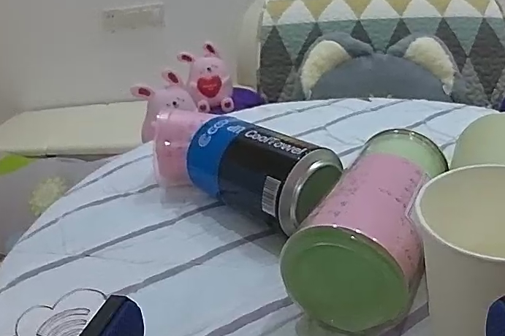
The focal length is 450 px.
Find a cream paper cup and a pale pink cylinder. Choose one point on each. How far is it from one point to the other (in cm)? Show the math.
Cream paper cup: pixel (500, 270), depth: about 13.9 cm
Pale pink cylinder: pixel (172, 150), depth: about 35.0 cm
Offset across the image: about 18.2 cm
Depth offset = 35.0 - 13.9 = 21.1 cm
Total distance = sqrt(offset across the image^2 + depth offset^2) = sqrt(18.2^2 + 21.1^2) = 27.9 cm
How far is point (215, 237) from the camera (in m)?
0.309
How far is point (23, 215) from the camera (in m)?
0.981
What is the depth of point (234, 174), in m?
0.306
